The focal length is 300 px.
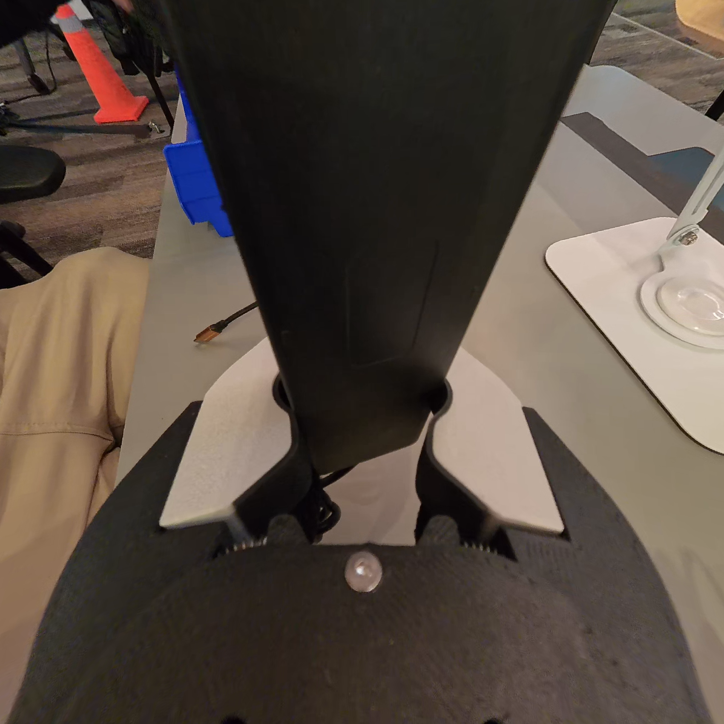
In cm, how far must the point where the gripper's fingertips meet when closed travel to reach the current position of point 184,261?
29.9

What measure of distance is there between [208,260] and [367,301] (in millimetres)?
343

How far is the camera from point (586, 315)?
27.5 centimetres

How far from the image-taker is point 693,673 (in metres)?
0.04

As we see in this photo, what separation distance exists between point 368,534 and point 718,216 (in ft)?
1.57

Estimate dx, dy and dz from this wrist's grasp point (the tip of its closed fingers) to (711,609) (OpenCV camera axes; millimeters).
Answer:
(196, 149, 27)

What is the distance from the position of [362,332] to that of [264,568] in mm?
47

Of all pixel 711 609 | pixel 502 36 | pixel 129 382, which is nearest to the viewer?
pixel 502 36

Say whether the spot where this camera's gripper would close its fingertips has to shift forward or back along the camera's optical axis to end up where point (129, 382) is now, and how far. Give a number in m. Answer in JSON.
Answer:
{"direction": "forward", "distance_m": 0.178}

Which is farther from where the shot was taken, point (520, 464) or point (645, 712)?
point (520, 464)

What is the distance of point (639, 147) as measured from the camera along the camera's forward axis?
39.8cm

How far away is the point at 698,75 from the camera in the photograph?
76.36 inches

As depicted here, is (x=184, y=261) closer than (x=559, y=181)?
Yes

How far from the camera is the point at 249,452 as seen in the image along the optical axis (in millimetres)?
73

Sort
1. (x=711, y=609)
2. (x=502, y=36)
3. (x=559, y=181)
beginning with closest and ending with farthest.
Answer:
(x=502, y=36) < (x=711, y=609) < (x=559, y=181)

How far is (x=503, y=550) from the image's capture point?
59 millimetres

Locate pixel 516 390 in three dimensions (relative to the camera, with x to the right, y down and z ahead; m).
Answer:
(0.124, 0.023, 0.243)

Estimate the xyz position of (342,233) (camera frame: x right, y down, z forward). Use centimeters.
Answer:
(-0.3, -2.1, 5.0)

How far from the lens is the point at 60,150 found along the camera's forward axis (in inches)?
76.57

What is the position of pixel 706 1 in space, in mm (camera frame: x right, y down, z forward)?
(213, -223, 188)

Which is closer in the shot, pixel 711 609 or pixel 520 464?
pixel 520 464

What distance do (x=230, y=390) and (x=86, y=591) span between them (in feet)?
0.17

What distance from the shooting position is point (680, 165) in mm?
375

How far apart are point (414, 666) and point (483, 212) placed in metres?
0.07

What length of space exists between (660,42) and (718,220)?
3.43m

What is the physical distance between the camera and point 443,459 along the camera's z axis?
72mm

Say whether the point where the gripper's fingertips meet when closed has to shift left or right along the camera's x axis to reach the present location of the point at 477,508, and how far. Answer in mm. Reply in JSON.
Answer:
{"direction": "right", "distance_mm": 23}
